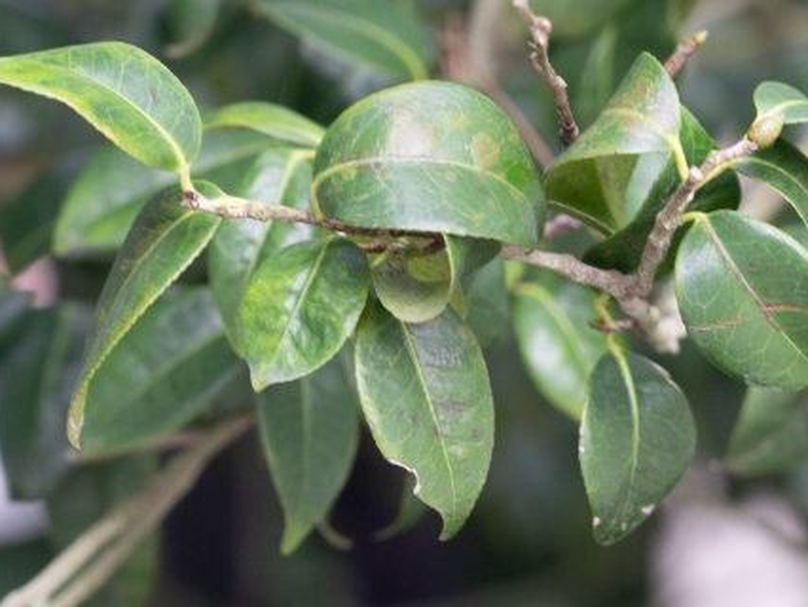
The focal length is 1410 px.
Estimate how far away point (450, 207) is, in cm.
30.7
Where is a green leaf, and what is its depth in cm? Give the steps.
Location: (143, 279)
Endpoints: (69, 441), (198, 183)
Span in the image = √((198 − 69)² + (441 − 183)²) = 288 px
Real span ≈ 6.6 cm
Depth = focal length × real span ÷ span in the image = 1410 × 6.6 ÷ 288 = 32.3 cm
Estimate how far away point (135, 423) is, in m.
0.471
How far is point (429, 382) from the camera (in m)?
0.338
